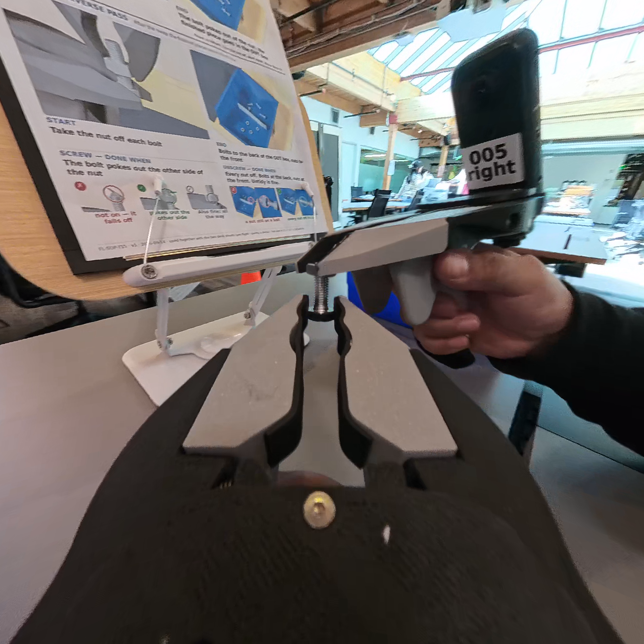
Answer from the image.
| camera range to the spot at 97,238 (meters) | 0.214 |
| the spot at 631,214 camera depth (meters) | 4.751 |
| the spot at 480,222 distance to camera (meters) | 0.130 |
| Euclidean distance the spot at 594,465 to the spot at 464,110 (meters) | 0.322 |
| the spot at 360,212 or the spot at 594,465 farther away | spot at 360,212 |
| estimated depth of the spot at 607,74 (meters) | 4.399 |
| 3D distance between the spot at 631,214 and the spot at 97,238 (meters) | 7.442 |
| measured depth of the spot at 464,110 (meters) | 0.178 |
